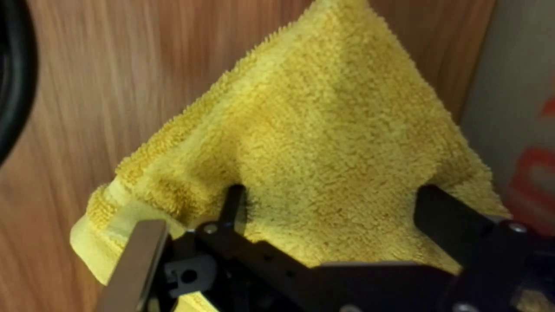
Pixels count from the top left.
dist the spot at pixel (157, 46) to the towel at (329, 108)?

Straight line: 8.1 centimeters.

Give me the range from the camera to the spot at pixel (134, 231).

The camera is 10.9 centimeters from the spot at pixel (134, 231).

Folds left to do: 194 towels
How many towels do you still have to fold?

I still have 194 towels to fold.

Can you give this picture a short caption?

Gripper over a yellow towel

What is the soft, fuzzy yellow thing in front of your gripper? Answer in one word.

Towel

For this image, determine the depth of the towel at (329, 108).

I'd say 13.2 centimeters.

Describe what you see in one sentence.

A crumpled yellow towel lies on a brown wood-grain surface with my black gripper at the bottom, a curved black object at the left edge, and a greyish item with red markings on the right.

